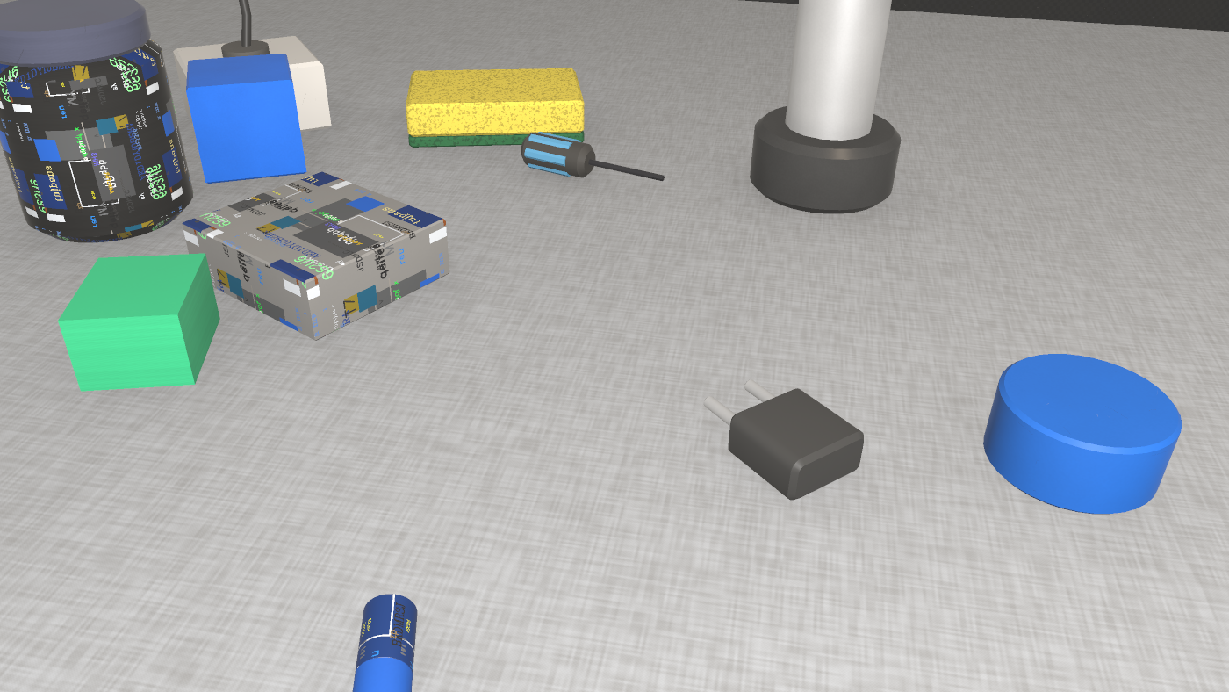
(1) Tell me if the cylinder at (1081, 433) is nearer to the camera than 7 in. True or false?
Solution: False.
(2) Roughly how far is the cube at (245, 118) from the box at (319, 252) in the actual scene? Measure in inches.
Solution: In the real scene, the cube at (245, 118) and the box at (319, 252) are separated by 6.1 in, point to point.
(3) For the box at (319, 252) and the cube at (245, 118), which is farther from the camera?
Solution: Looking at the box at (319, 252) and the cube at (245, 118), the one further back is the cube.
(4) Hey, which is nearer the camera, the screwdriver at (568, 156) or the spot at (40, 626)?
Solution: For the screwdriver at (568, 156) versus the spot at (40, 626), closer to the camera is the spot at (40, 626).
